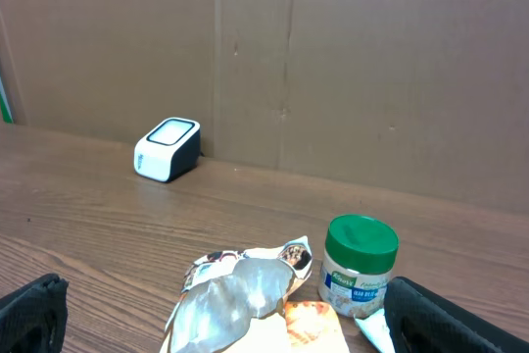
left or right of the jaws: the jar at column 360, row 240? right
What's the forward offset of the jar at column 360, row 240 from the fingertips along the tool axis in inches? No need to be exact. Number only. 7
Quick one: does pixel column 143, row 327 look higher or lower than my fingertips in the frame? lower
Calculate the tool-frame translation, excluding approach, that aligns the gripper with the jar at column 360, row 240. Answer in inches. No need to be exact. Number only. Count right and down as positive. 5, 4
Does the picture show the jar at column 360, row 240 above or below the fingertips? above
